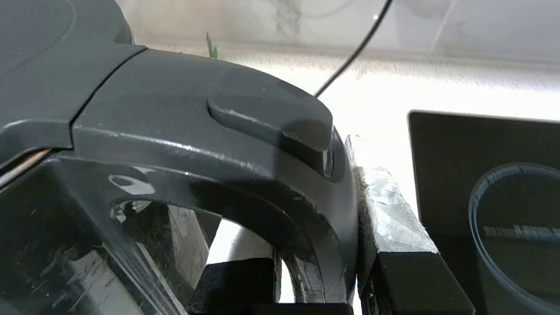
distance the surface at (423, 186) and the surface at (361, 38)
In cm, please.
The surface at (423, 186) and the surface at (361, 38) sit about 22.5 cm from each other.
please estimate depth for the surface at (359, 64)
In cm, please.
From where the picture was taken, the surface at (359, 64) is about 49.9 cm away.
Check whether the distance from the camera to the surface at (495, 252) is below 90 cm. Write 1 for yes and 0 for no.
1
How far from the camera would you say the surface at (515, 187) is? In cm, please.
The range from the camera to the surface at (515, 187) is 41.3 cm.
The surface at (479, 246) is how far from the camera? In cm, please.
Relative to the camera, the surface at (479, 246) sits at a depth of 37.6 cm.
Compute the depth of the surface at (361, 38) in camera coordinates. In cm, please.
The camera sees the surface at (361, 38) at a depth of 46.7 cm.
